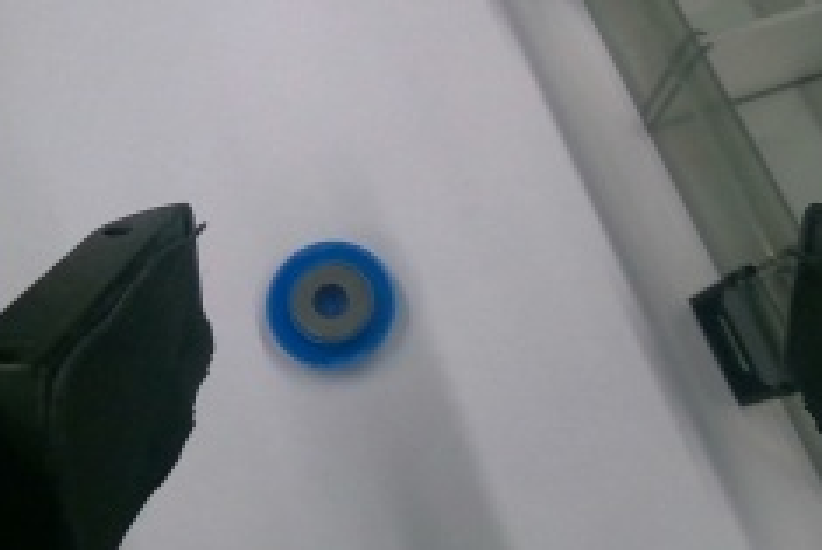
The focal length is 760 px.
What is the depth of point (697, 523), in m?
0.17
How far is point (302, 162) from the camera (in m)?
0.19
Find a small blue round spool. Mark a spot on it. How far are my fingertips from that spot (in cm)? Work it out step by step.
Where the fingertips would meet: at (485, 240), depth ~ 11.2 cm
Small blue round spool: at (330, 292), depth ~ 17.5 cm
Forward = object depth - fingertip depth = 17.5 - 11.2 = 6.3 cm
Right of the fingertips ~ -3.1 cm
Down from the fingertips ~ 1.6 cm
Distance = sqrt(forward**2 + right**2 + down**2) = sqrt(6.3**2 + (-3.1)**2 + 1.6**2) = 7.2 cm
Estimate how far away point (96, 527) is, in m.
0.07
